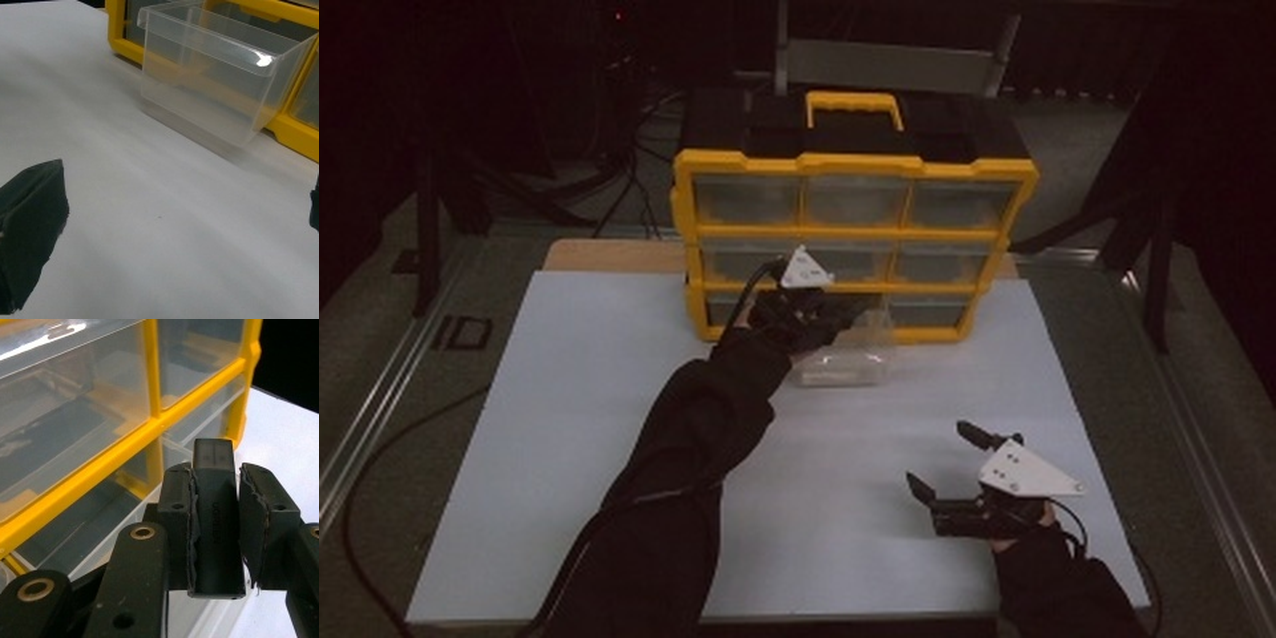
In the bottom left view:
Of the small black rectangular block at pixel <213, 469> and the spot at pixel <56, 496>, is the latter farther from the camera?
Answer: Yes
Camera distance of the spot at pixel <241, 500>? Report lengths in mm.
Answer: 88 mm
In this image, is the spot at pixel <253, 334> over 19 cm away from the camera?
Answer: Yes
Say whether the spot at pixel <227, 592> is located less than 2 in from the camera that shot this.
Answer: No
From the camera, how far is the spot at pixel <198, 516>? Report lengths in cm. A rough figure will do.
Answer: 9 cm
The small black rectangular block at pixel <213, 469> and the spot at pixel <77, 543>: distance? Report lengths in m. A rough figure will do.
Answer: 0.21 m
